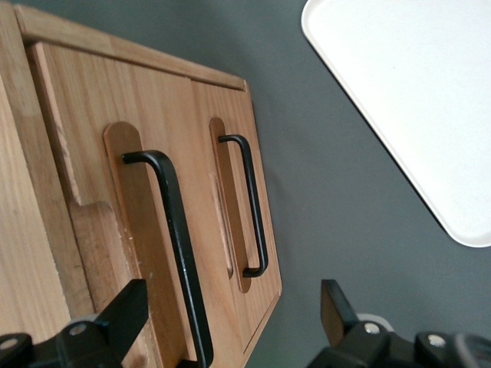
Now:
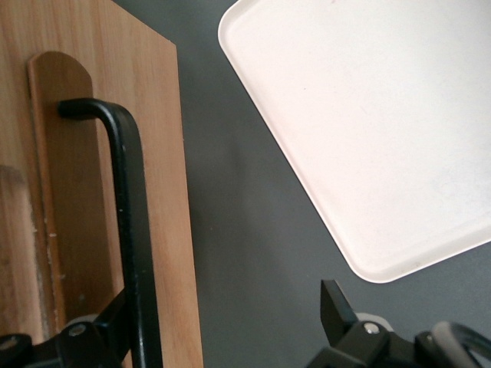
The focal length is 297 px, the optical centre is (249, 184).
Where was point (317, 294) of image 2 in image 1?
[412, 260]
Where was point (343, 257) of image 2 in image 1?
[438, 224]
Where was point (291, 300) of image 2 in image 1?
[386, 267]
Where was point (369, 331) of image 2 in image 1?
on the gripper
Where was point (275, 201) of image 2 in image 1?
[366, 177]
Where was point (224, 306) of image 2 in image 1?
[319, 277]
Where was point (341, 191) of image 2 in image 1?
[435, 163]
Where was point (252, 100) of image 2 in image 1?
[340, 84]
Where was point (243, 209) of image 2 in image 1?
[334, 188]
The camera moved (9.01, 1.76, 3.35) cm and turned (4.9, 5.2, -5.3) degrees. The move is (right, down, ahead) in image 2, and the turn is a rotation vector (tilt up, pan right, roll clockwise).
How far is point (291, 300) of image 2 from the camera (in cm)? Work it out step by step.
Match in image 1: (386, 267)
Lens distortion: small
With the camera's turn undone = (386, 267) rotated by (-4.9, -5.2, 5.3) degrees = (349, 303)
Parallax in x = 349 − 291 = 58 px
Pixels from centre = 349 − 249 = 100 px
Depth = (focal length × move right − pixels from centre × move ahead) ÷ parallax = (297 × 9.01 − 100 × 3.35) ÷ 58 = (2675.97 − 335) ÷ 58 = 2340.97 ÷ 58 = 40.4 cm
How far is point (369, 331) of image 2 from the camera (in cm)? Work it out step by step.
Match in image 1: it moves with the camera, so can't triangulate
Depth by eye ≈ 9.3 cm
